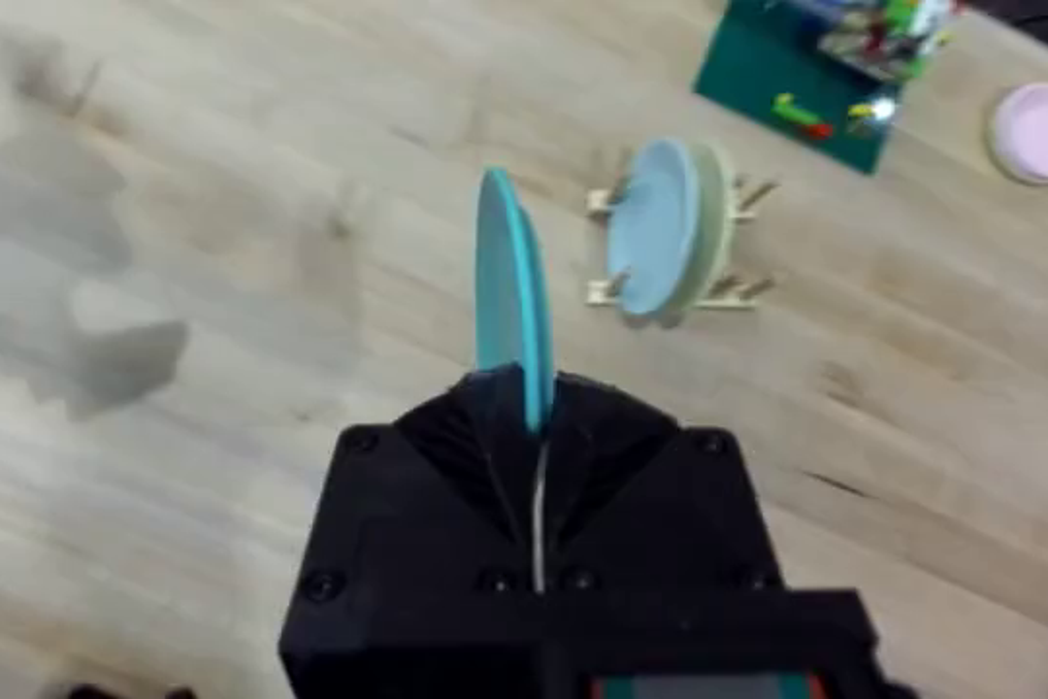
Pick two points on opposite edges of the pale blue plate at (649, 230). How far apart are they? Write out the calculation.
True span ≈ 11.3 cm
Opposite edges: (653, 142), (653, 313)
Apparent span = 313 - 142 = 171 px
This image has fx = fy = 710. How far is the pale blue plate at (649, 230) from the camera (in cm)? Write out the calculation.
Depth = focal length * true span / apparent span = 710 * 11.3 / 171 = 46.9 cm
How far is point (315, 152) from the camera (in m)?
0.51
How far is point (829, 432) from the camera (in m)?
0.53
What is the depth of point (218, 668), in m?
0.45
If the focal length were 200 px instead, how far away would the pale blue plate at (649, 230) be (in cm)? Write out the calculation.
Depth = focal length * true span / apparent span = 200 * 11.3 / 171 = 13.2 cm
